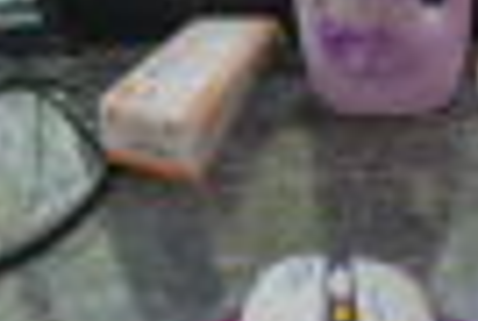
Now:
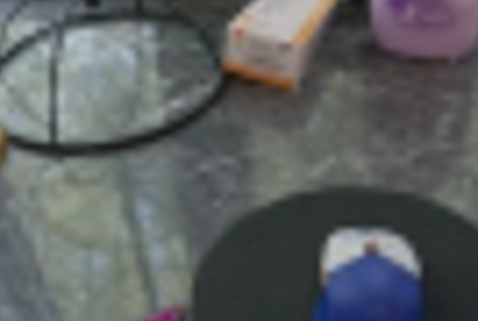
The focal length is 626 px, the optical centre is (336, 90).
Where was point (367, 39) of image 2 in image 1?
[305, 98]
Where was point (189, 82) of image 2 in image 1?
[58, 180]
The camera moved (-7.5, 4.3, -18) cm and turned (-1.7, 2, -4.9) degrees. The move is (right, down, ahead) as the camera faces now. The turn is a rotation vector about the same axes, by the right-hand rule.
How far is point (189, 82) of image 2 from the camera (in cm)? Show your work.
Match in image 1: (58, 180)
Lens distortion: too large to triangulate
Depth ≈ 60.3 cm
